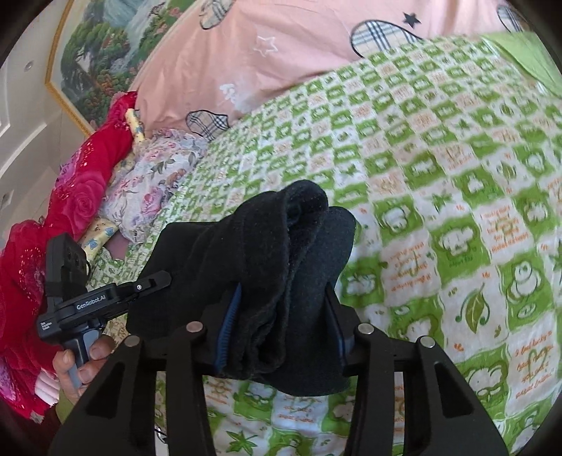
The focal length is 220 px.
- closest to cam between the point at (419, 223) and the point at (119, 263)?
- The point at (419, 223)
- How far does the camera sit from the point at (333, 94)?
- Approx. 14.0 inches
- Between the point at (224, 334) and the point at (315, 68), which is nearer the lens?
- The point at (224, 334)
